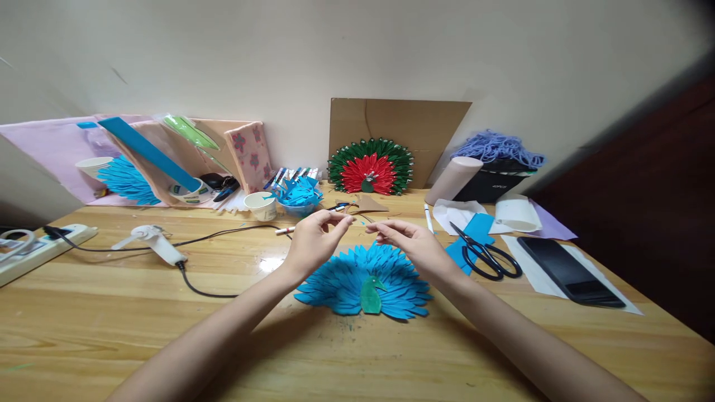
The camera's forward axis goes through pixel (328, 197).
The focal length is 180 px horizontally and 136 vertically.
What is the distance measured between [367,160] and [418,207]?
22.1 centimetres

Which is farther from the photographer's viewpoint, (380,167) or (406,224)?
(380,167)

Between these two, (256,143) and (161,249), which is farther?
(256,143)

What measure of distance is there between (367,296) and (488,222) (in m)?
0.386

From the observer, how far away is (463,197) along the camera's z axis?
0.482 meters

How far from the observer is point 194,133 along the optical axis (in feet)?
1.369

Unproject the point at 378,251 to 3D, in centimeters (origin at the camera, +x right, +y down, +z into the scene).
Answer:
(10.0, 14.4, 35.4)

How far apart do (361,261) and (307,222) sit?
7.29 inches

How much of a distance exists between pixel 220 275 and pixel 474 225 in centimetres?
56.7

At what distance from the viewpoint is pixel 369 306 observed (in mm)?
272

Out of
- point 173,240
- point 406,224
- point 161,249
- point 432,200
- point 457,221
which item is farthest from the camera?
point 432,200

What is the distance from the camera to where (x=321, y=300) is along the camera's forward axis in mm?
278

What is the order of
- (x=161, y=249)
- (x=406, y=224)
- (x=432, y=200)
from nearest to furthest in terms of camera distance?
(x=406, y=224) < (x=161, y=249) < (x=432, y=200)

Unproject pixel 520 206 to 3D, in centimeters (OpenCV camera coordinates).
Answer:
(49.5, 2.8, 45.6)

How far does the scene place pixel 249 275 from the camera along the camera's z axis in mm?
320

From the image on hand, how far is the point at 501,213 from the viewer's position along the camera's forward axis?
448 millimetres

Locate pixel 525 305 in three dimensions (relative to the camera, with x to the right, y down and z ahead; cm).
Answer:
(32.1, 23.4, 29.0)

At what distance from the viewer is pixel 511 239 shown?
0.402 m

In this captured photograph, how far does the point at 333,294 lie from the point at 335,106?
0.506 meters

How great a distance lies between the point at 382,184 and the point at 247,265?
1.398 feet

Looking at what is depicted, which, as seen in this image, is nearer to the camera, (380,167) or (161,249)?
(161,249)

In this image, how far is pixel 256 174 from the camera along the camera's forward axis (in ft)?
1.493

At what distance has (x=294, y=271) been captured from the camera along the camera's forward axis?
19.9 cm
